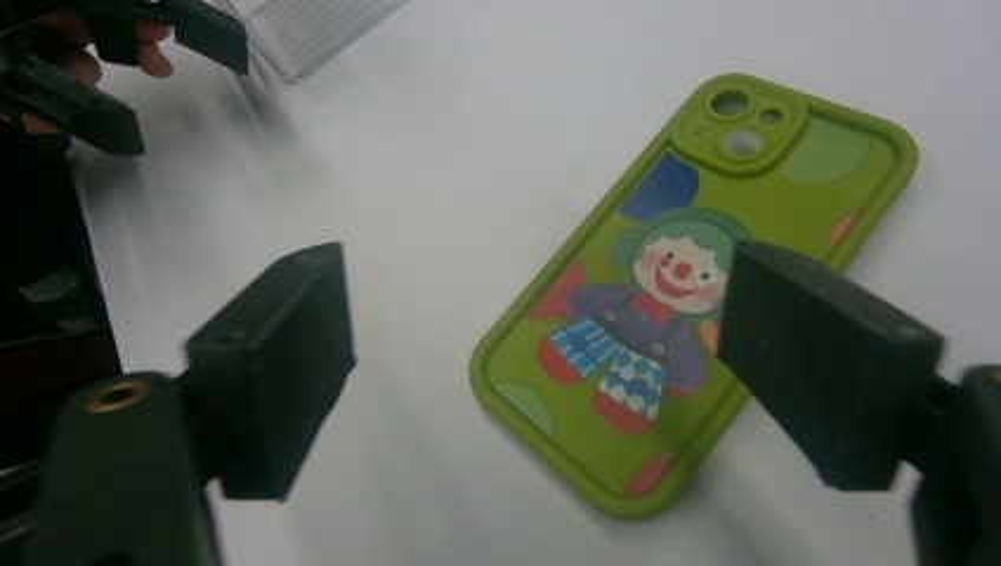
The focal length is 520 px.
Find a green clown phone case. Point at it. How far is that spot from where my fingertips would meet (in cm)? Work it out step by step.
Where the fingertips would meet: pixel (540, 312), depth: about 11.2 cm
Green clown phone case: pixel (770, 166), depth: about 16.9 cm
Forward = object depth - fingertip depth = 16.9 - 11.2 = 5.7 cm
Right of the fingertips: about 8.1 cm
Down from the fingertips: about -4.5 cm
Distance = sqrt(forward^2 + right^2 + down^2) = sqrt(5.7^2 + 8.1^2 + (-4.5)^2) = 10.9 cm
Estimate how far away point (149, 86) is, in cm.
34.3
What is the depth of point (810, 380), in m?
0.080
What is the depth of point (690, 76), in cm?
20.9
